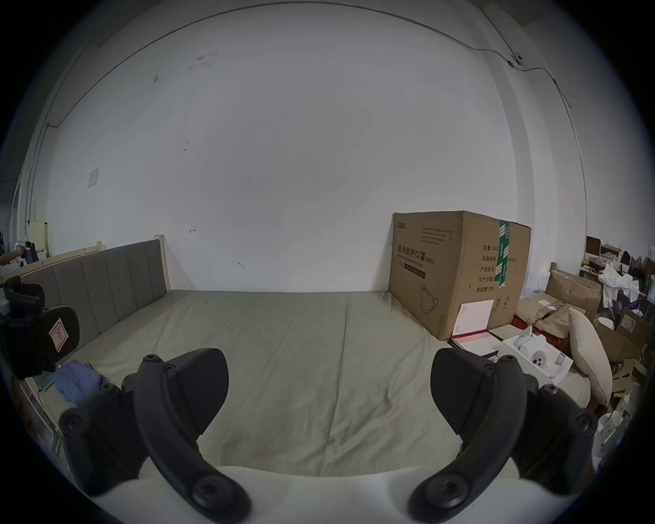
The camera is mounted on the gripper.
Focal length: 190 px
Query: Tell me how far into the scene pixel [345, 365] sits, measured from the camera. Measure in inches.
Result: 21 in
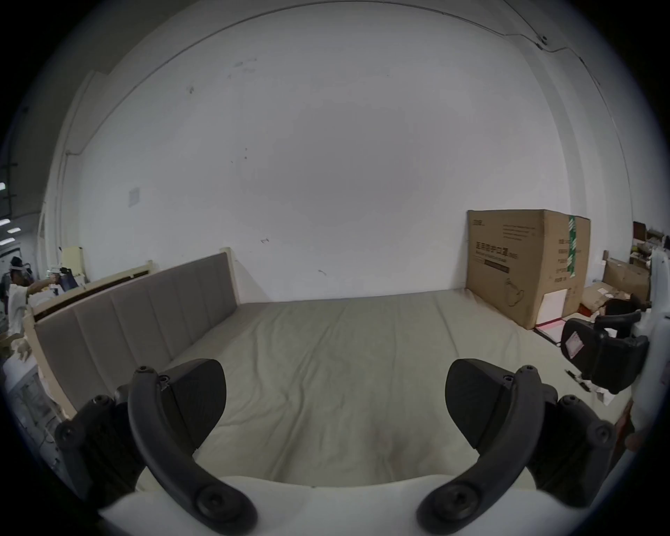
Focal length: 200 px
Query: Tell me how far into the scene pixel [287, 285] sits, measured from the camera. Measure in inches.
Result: 47 in
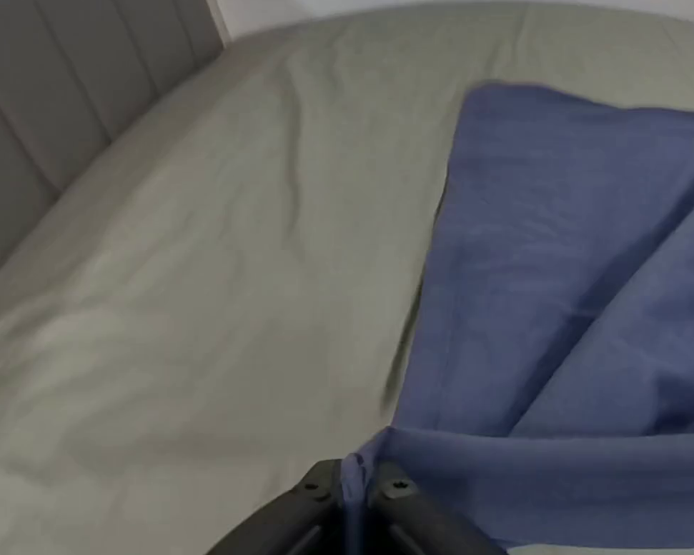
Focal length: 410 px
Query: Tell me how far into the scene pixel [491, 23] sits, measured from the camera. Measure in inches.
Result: 23 in
